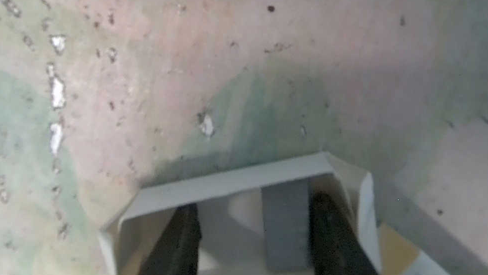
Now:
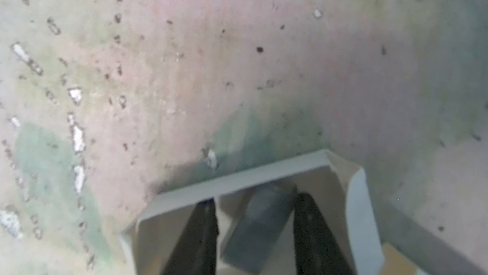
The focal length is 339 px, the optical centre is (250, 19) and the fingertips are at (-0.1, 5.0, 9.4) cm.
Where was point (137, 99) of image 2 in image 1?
[129, 53]
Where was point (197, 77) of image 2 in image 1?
[199, 34]
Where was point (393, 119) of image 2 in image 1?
[404, 95]
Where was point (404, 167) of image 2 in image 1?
[409, 146]
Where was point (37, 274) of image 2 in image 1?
[0, 242]
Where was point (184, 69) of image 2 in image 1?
[185, 24]
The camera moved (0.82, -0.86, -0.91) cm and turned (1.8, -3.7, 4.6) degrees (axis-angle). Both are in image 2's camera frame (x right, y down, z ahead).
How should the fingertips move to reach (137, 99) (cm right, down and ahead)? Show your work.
Same point in image 1: (129, 53)
Lens distortion: small, but non-square pixels can throw off triangulation
Depth by eye ~ 10.0 cm
Right of the camera ~ -3.3 cm
Down from the camera ~ 2.2 cm
Offset = (right, down, depth) - fingertips = (-3.3, 2.2, 10.0) - (-0.1, 5.0, 9.4) = (-3.2, -2.8, 0.6) cm
Between the fingers? no
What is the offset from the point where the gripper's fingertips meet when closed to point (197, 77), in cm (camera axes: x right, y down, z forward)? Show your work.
Same point in image 1: (199, 34)
Lens distortion: small
Without the rotation = (199, 34) rotated by (-1.8, 3.7, -4.6) degrees = (223, 48)
Parallax in y = 48 - 77 = -29 px
Pixels from centre = 48 - 19 = 29 px
Depth = (focal length * move down - pixels from centre * move ahead) / parallax = (339 * (-0.86) - 29 * (-0.91)) / (-29) = (-291.54 - (-26.39)) / (-29) = -265.15 / (-29) = 9.1 cm
Right of the camera = (x - centre x) * depth / focal length = (197 - 250) * 9.1 / 339 = -1.4 cm
Down from the camera = (y - centre y) * depth / focal length = (77 - 19) * 9.1 / 339 = 1.6 cm
Offset = (right, down, depth) - fingertips = (-1.4, 1.6, 9.1) - (-0.1, 5.0, 9.4) = (-1.3, -3.4, -0.3) cm
Between the fingers? no
